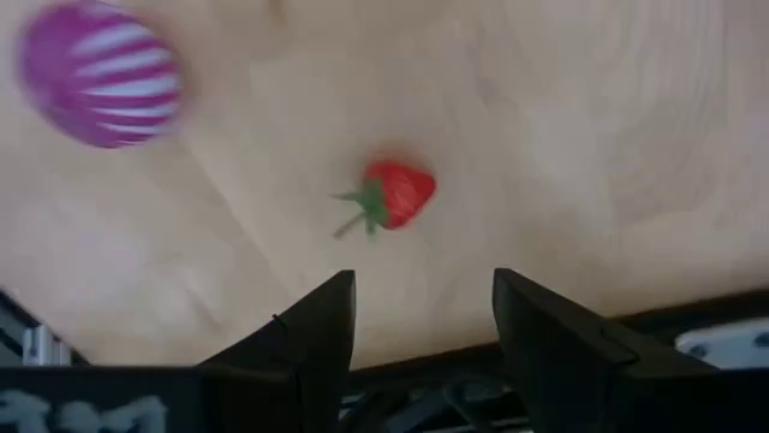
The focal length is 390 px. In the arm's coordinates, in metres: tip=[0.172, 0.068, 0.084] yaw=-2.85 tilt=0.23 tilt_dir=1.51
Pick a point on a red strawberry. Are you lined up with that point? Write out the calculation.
Red strawberry: at (393, 194)
Spot straight below the gripper: (423, 149)
Error right in the image: about -0.013 m
Error up in the image: about -0.011 m
Image right, in the arm's axes = (cos(yaw), sin(yaw)) = (cos(-2.85), sin(-2.85)) = (-0.958, -0.287)
Image up, in the arm's axes = (-sin(yaw), cos(yaw)) = (0.287, -0.958)
Move = error right * image right + error up * image up = -0.013 * (-0.958, -0.287) + (-0.011) * (0.287, -0.958) = (0.009, 0.014) m
Target = tip + move = (0.172, 0.068) + (0.009, 0.014) = (0.181, 0.082) m
Distance to move = sqrt(0.009^2 + 0.014^2) = 0.017 m
Lined up (within 0.02 m)? 0.017 < 0.02, so yes
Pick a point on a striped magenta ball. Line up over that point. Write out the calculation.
Striped magenta ball: at (100, 73)
Spot straight below the gripper: (423, 149)
Error right in the image: about -0.119 m
Error up in the image: about 0.043 m
Image right, in the arm's axes = (cos(yaw), sin(yaw)) = (cos(-2.85), sin(-2.85)) = (-0.958, -0.287)
Image up, in the arm's axes = (-sin(yaw), cos(yaw)) = (0.287, -0.958)
Move = error right * image right + error up * image up = -0.119 * (-0.958, -0.287) + 0.043 * (0.287, -0.958) = (0.126, -0.007) m
Target = tip + move = (0.172, 0.068) + (0.126, -0.007) = (0.298, 0.061) m
Distance to move = sqrt(0.126^2 + (-0.007)^2) = 0.126 m
Lined up before the move (within 0.02 m)? 0.126 >= 0.02, so no
